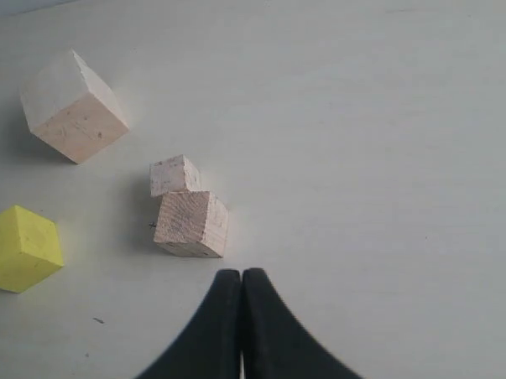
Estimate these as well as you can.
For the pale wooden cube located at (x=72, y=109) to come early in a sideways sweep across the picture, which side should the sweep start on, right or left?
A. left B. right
A. left
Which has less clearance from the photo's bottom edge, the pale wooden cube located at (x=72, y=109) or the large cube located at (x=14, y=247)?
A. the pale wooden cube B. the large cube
B. the large cube
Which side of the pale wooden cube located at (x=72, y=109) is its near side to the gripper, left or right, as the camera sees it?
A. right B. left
A. right
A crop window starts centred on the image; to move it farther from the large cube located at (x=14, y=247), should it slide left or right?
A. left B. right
B. right
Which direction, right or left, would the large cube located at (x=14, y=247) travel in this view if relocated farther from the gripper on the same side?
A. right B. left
B. left
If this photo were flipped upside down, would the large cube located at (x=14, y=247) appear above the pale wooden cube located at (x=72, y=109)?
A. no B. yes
B. yes
